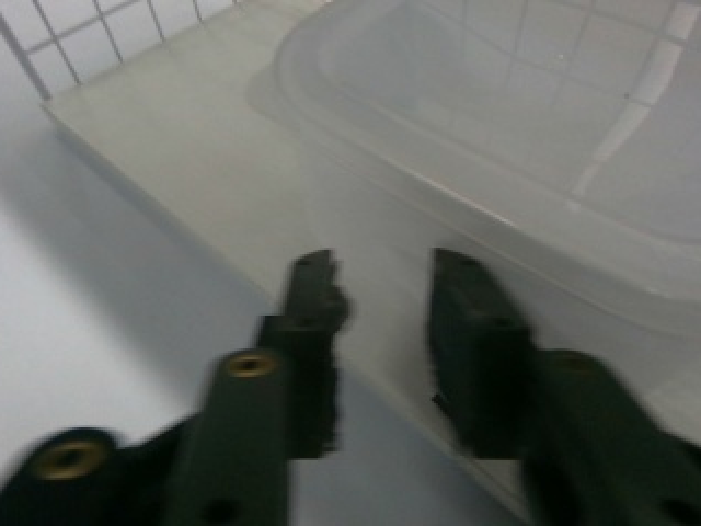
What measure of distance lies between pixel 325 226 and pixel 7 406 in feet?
0.39

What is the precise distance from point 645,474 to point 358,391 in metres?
0.10

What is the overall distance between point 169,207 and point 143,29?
0.527 ft

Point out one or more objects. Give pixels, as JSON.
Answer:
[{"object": "tub", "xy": [581, 141]}]

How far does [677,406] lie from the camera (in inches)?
4.83

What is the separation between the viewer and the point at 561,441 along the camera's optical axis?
62mm

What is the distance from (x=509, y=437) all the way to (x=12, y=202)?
0.22 meters

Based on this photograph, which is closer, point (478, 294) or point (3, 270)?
point (478, 294)

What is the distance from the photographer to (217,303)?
170mm

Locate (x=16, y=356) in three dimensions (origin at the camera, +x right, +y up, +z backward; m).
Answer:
(-0.114, -0.032, -0.159)

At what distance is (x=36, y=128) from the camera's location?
8.96 inches

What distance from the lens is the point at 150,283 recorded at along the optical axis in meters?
0.17

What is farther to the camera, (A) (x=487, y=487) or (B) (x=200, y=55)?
(B) (x=200, y=55)

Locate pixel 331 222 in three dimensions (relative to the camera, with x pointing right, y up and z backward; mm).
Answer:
(-7, 14, -171)

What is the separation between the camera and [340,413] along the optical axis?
0.479 ft

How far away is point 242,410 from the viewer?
6.3 cm

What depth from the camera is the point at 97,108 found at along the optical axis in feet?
0.69
